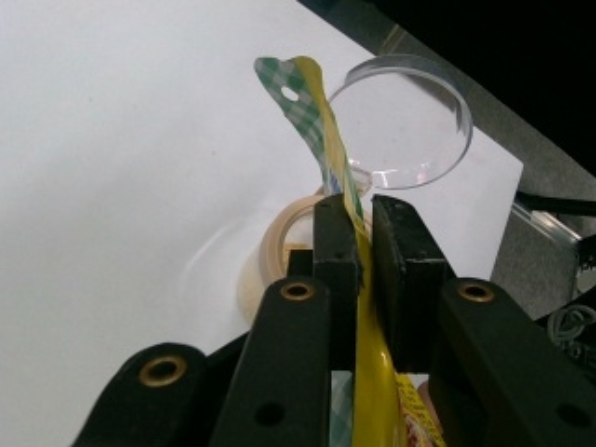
Operator: Depth estimate for the spot at pixel (105, 166), please. I need it in inches. Number only.
Robot: 12.2
Operator: From where this photo was taken, how far away is the spot at pixel (475, 73) in inches? Number only.
Robot: 45.7
Operator: How much extra depth does the spot at pixel (425, 207) have over the spot at pixel (28, 166) in inches? Number only.
Robot: 3.7
Operator: In this image, which is closer: the spot at pixel (431, 295) or the spot at pixel (431, 218)?
Robot: spot at pixel (431, 295)
Operator: how far apart the spot at pixel (475, 73) and the spot at pixel (431, 218)
I need it in inches. Number only.
Robot: 38.4
Operator: What's the camera depth reading for the spot at pixel (226, 172) in inches? Number only.
Robot: 13.3
